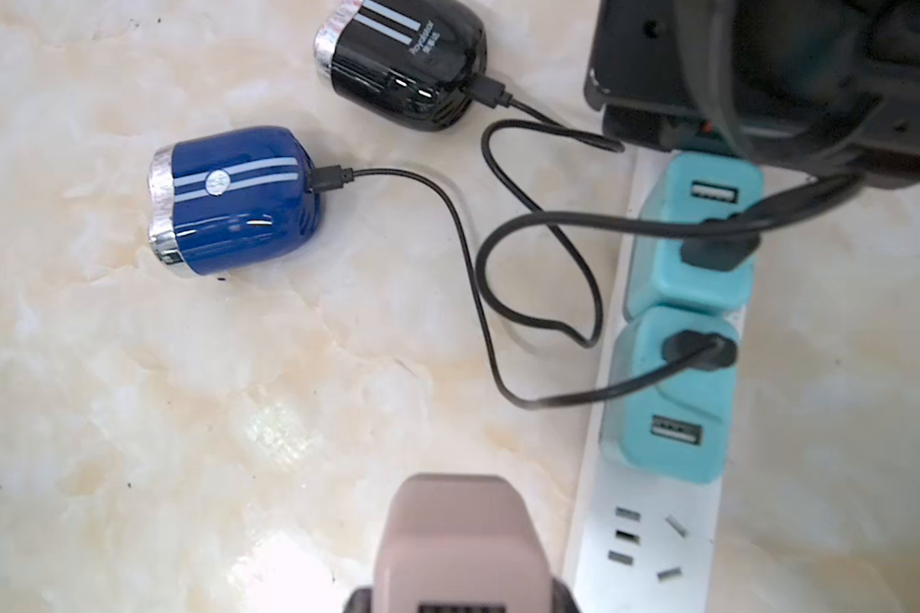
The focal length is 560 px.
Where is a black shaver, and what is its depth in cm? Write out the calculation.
Location: (408, 50)
Edge pixels: (331, 15), (470, 83)
Apparent span = √((470 − 331)² + (83 − 15)²) = 155 px
Real span ≈ 6.8 cm
Distance from the camera = focal length × real span ÷ apparent span = 560 × 6.8 ÷ 155 = 24.6 cm
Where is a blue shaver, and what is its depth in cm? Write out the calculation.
Location: (231, 199)
Edge pixels: (151, 219), (308, 184)
Apparent span = √((308 − 151)² + (219 − 184)²) = 161 px
Real span ≈ 6.6 cm
Distance from the camera = focal length × real span ÷ apparent span = 560 × 6.6 ÷ 161 = 23.0 cm
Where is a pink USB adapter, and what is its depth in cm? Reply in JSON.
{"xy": [454, 547], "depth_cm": 8.1}
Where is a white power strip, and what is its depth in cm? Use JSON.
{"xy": [650, 563], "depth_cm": 17.7}
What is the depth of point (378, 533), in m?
0.219
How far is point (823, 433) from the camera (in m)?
0.200
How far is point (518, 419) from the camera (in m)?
0.220
